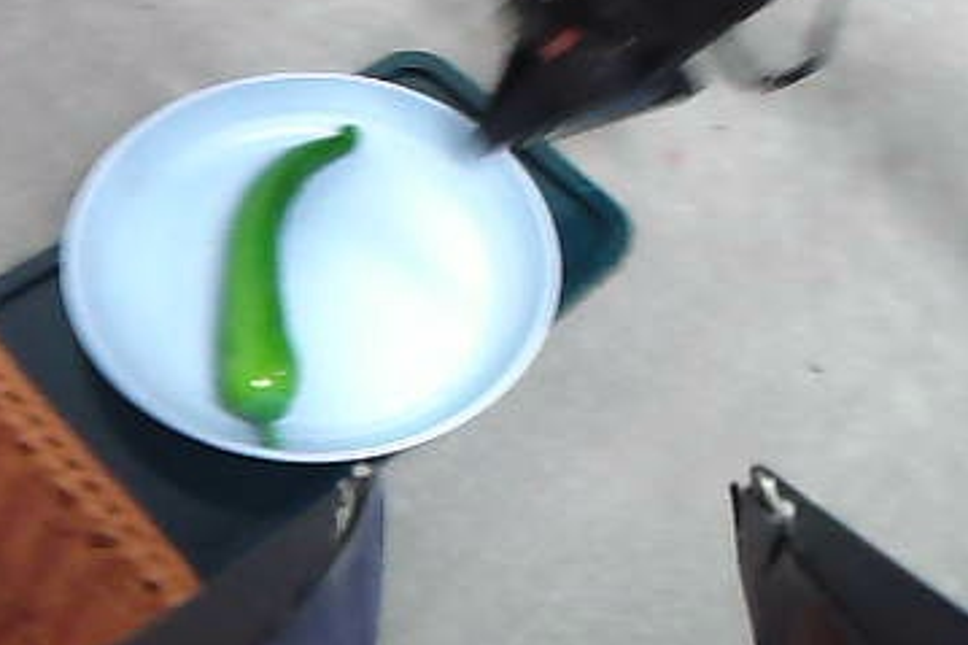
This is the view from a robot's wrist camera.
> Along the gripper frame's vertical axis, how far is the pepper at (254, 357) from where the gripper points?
130mm down
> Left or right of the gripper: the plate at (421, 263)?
left
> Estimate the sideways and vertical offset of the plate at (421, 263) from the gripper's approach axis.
64mm to the left and 121mm down
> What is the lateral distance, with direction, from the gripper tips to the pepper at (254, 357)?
121mm to the left
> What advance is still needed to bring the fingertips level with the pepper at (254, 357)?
319mm
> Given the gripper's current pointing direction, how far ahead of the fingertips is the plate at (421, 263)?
400mm
